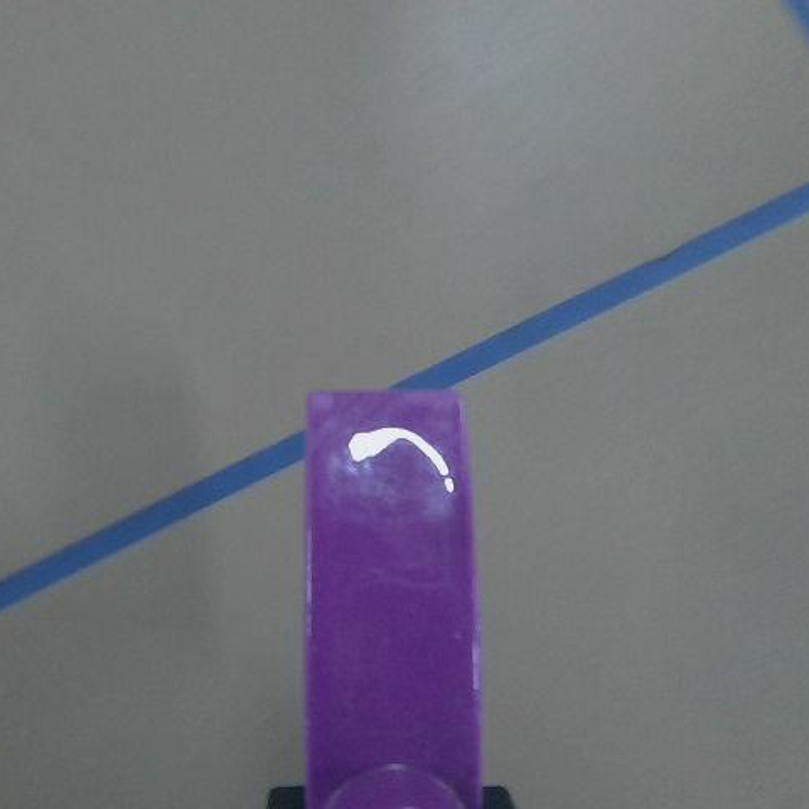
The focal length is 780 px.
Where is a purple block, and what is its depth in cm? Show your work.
Location: (391, 573)
Endpoints: (307, 600), (476, 600)
Apparent size = 476 - 307 = 169 px
Real size ≈ 3.1 cm
Depth = focal length · real size / apparent size = 780 · 3.1 / 169 = 14.3 cm
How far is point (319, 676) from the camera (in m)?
0.14
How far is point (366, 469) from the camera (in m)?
0.15
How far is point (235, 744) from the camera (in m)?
0.27
